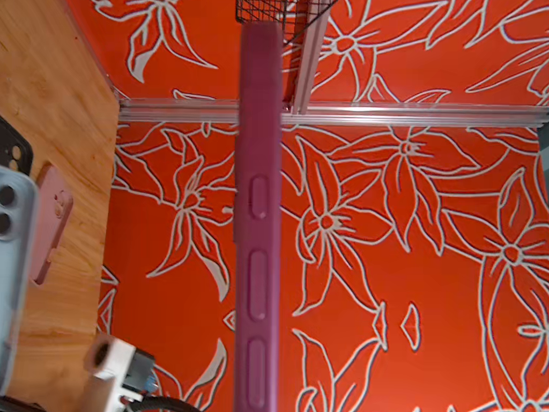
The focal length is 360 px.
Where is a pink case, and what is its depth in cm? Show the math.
Position in the image: (54, 195)
Endpoints: (46, 273), (57, 170)
Size in the image = sqrt((57 - 46)^2 + (273 - 170)^2) = 104 px
Actual size: about 14.1 cm
Depth = focal length * actual size / size in the image = 360 * 14.1 / 104 = 48.8 cm
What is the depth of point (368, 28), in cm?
60.8
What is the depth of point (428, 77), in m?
0.717
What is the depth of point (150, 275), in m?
0.775
